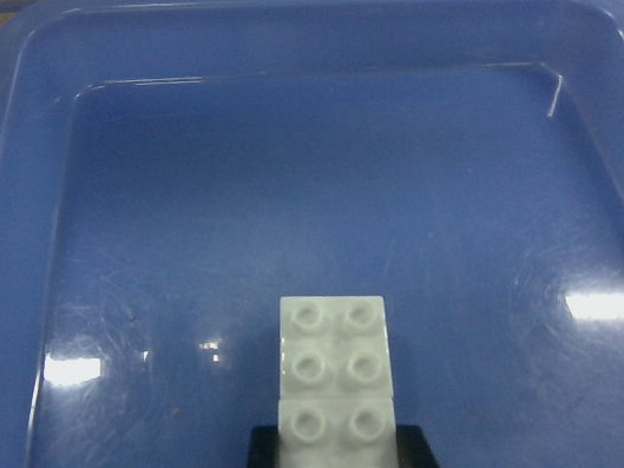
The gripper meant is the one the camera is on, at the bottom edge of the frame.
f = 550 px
> Relative to the gripper's current aim, how far over and up or down is the blue tray at 47,216 in cm? Number only. Use signs: + is right and down.
(-10.5, -7.0)
> What is the projected distance from the fingertips to the blue tray at 47,216 along the approach direction in cm? Number only.
5.2
